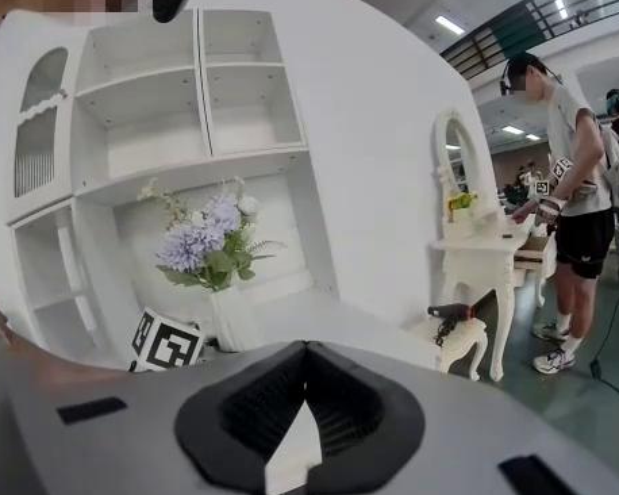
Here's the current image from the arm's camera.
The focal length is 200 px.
The front-to-back separation from the small dressing table at column 485, row 264 back to the point at column 477, row 145 is 52.1 cm.
The distance between the lens and the point at column 491, row 306 is 144.8 cm.
Seen from the camera, the point at column 452, row 111 lies further off than the point at column 465, row 252 by about 16.5 cm.
